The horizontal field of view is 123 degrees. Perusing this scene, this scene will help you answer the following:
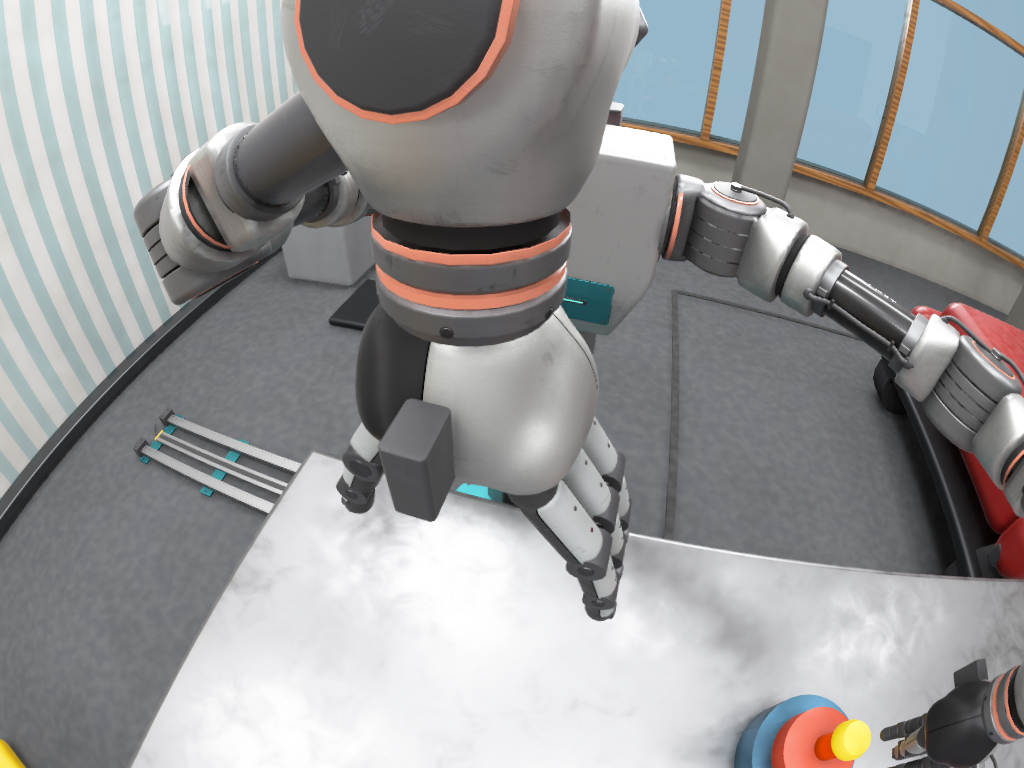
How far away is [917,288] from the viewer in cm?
332.0

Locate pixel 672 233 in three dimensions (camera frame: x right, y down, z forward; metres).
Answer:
(0.193, -0.181, 0.531)

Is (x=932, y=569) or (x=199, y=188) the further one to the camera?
(x=932, y=569)

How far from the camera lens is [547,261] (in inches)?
4.77

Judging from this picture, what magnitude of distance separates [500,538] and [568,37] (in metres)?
0.668

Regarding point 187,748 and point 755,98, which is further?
point 755,98

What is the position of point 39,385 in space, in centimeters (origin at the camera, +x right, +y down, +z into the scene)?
(-235.2, 0.7, 153.9)

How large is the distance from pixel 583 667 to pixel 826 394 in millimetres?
2269

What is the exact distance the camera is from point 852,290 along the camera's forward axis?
1.418ft

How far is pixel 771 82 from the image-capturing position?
227.9 cm

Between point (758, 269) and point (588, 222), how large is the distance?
0.212 metres

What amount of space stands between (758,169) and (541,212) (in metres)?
3.367

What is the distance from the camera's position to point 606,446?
8.32 inches

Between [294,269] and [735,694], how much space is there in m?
2.954

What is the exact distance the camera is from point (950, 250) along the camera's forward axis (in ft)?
10.643

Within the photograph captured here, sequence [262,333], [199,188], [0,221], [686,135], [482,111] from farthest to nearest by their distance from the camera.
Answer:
[686,135] → [262,333] → [0,221] → [199,188] → [482,111]

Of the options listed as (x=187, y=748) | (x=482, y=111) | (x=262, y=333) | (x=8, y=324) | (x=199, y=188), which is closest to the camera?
(x=482, y=111)

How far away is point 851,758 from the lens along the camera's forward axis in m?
0.293

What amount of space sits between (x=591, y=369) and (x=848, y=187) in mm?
4657

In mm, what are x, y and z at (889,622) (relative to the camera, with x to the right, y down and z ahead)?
(610, 385, 530)

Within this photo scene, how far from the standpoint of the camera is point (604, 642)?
55.4cm

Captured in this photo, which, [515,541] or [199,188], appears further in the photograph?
[515,541]

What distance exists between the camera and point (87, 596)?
1148mm
